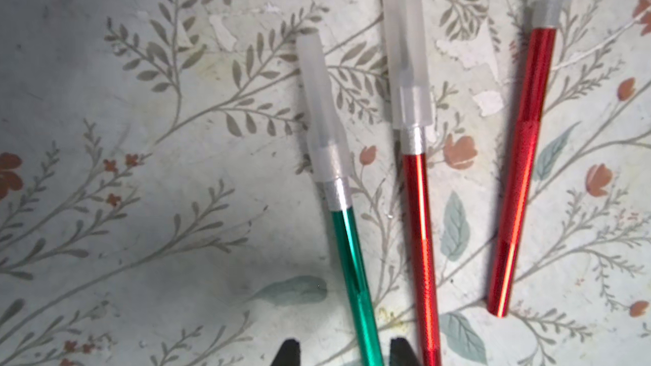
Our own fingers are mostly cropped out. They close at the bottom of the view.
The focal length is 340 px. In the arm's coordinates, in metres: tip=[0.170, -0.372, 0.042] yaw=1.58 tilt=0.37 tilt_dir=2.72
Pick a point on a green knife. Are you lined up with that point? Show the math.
Green knife: at (353, 270)
Going straight down, the gripper lands at: (330, 304)
Offset right in the picture ~ 0.006 m
Offset up in the picture ~ 0.015 m
Picture right, in the arm's axes = (cos(yaw), sin(yaw)) = (cos(1.58), sin(1.58)) = (-0.009, 1.000)
Picture up, in the arm's axes = (-sin(yaw), cos(yaw)) = (-1.000, -0.009)
Move = offset right * picture right + offset up * picture up = 0.006 * (-0.009, 1.000) + 0.015 * (-1.000, -0.009) = (-0.015, 0.006) m
Target = tip + move = (0.170, -0.372) + (-0.015, 0.006) = (0.155, -0.366) m
Length of the move = sqrt((-0.015)**2 + 0.006**2) = 0.016 m
Lined up (within 0.02 m)? 0.016 < 0.02, so yes
